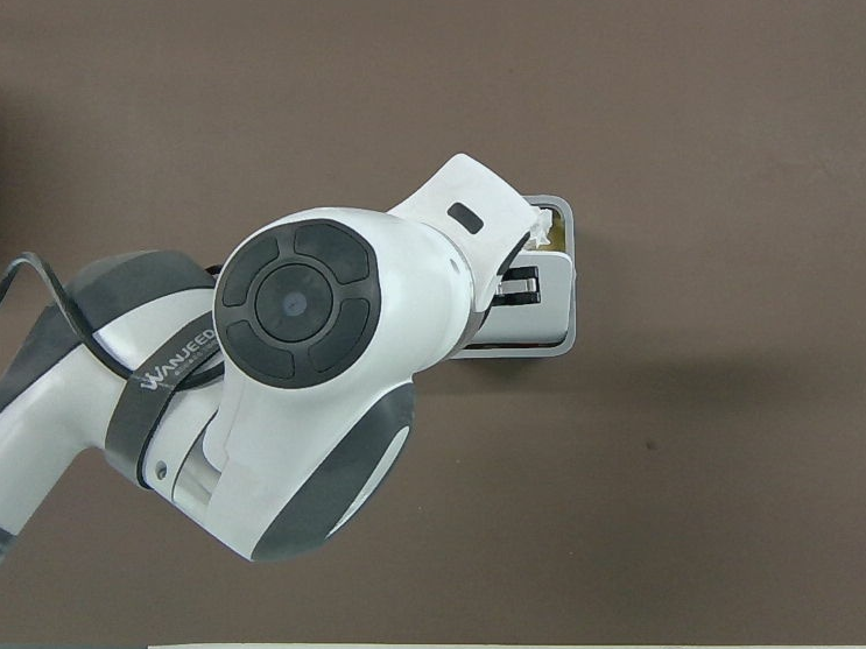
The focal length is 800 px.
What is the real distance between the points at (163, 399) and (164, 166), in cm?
57.2
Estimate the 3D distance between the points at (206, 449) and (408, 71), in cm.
59.9
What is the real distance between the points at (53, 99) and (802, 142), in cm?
82.4
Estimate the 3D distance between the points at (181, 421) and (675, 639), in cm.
64.5
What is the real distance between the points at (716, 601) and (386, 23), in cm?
70.5
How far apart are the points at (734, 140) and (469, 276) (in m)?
0.526
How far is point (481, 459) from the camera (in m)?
0.835
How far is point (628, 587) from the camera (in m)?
0.816
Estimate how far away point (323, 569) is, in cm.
81.9
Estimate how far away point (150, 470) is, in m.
0.367
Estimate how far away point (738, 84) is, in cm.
87.8
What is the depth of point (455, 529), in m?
0.821
